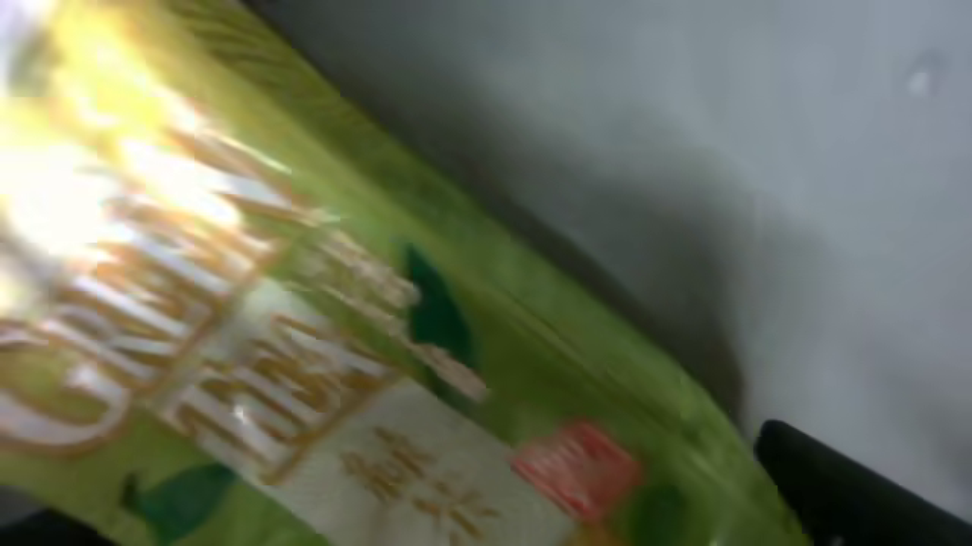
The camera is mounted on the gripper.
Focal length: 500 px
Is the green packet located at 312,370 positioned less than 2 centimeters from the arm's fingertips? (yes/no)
No

